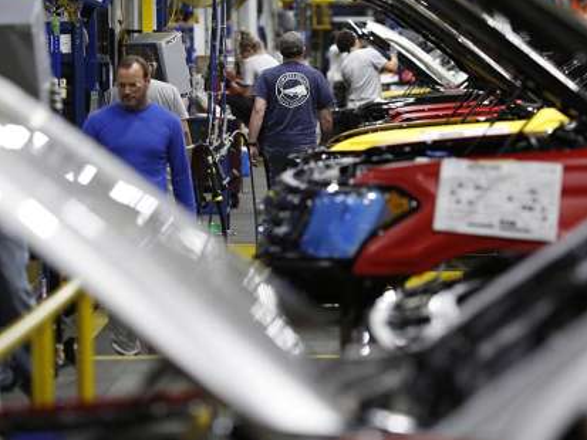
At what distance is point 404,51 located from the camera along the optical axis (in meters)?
20.7

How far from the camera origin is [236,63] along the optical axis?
27.0 metres

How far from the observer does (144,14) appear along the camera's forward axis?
20.9 metres

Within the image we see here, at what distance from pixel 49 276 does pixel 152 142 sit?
129 centimetres

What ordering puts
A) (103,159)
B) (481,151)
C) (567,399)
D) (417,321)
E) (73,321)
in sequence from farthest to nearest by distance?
(73,321) → (481,151) → (417,321) → (103,159) → (567,399)

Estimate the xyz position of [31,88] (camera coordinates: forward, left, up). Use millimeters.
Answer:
(7948, 1121, 564)

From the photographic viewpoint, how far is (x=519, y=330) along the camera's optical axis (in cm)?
415

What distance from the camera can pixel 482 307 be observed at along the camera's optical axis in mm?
4417

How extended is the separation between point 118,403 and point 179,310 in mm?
878

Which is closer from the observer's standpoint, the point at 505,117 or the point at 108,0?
the point at 505,117

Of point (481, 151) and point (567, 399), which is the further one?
point (481, 151)

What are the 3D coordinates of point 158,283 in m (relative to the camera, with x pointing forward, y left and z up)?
(3.96, 0.29, -0.14)

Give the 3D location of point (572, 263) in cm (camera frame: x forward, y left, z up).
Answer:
(458, -69, -11)

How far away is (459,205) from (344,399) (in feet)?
15.5

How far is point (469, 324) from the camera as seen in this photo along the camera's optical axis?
430cm

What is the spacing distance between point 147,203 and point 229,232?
37.8ft

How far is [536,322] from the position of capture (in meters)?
4.19

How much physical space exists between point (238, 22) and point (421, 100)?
1797 cm

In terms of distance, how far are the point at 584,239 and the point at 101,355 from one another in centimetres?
653

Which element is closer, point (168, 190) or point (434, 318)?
point (434, 318)

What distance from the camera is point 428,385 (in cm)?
407

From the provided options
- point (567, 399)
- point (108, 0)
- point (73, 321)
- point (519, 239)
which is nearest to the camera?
point (567, 399)

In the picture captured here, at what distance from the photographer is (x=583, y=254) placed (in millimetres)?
4592
